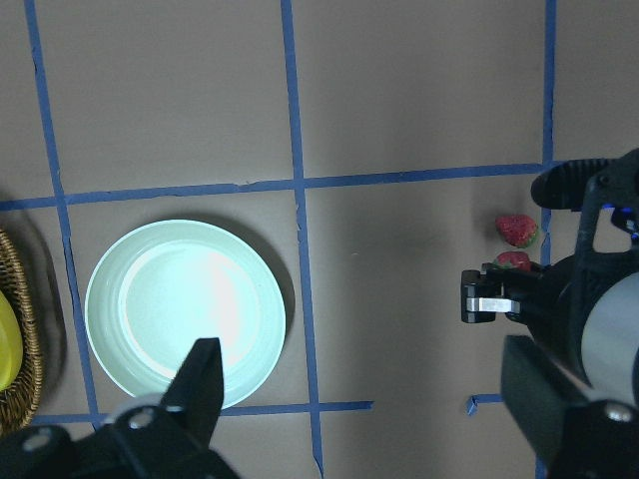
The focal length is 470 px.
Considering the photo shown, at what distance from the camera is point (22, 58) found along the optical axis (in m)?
0.439

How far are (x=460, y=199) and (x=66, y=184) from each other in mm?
385

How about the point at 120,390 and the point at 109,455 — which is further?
the point at 120,390

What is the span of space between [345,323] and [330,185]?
0.460 ft

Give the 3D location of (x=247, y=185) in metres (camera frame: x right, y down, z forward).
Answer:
(-0.078, -0.052, 0.453)

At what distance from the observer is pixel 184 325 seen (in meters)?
0.470

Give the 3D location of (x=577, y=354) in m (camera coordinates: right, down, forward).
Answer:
(0.114, 0.053, 0.213)

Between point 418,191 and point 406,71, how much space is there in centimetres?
11.2

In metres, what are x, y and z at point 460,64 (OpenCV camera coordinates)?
(0.123, -0.161, 0.432)

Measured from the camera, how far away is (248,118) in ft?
1.454

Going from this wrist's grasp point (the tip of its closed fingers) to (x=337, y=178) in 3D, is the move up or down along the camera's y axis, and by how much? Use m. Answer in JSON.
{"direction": "up", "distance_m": 0.097}

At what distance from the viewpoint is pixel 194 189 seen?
1.492ft

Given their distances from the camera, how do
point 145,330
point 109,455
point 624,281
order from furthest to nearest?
point 145,330 > point 624,281 > point 109,455

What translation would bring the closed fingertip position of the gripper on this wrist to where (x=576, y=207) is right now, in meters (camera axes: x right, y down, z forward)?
(0.127, -0.056, 0.101)

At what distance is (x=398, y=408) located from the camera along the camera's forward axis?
0.484 meters

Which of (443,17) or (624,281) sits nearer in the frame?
(624,281)

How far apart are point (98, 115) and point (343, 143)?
237mm

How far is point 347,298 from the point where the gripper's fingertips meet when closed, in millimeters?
309

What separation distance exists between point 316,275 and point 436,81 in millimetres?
218

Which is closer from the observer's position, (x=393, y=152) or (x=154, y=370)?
(x=393, y=152)

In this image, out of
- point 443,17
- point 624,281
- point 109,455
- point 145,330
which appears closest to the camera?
point 109,455

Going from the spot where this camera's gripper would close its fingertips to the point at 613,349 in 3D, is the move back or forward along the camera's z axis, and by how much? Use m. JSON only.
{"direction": "forward", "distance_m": 0.029}

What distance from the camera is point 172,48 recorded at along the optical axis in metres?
0.435

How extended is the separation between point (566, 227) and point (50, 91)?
512 mm

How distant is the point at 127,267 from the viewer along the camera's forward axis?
0.458 meters

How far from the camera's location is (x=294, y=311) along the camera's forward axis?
0.471m

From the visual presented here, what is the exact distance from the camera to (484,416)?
48.3cm
